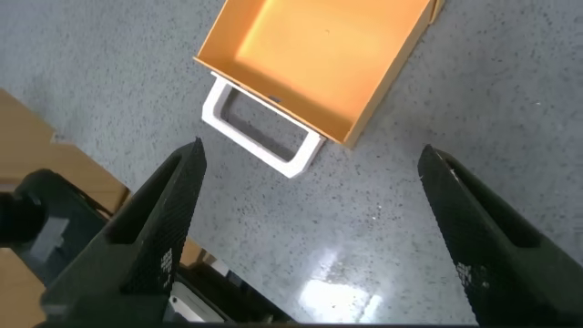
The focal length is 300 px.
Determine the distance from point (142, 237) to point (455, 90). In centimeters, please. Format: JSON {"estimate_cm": 31.8}
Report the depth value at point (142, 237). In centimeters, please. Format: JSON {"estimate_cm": 7.4}
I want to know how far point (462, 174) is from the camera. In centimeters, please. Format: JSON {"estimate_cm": 10.0}
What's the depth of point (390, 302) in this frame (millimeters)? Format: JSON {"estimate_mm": 302}
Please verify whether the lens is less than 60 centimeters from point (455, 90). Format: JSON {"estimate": true}
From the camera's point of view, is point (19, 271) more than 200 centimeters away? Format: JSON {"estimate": false}
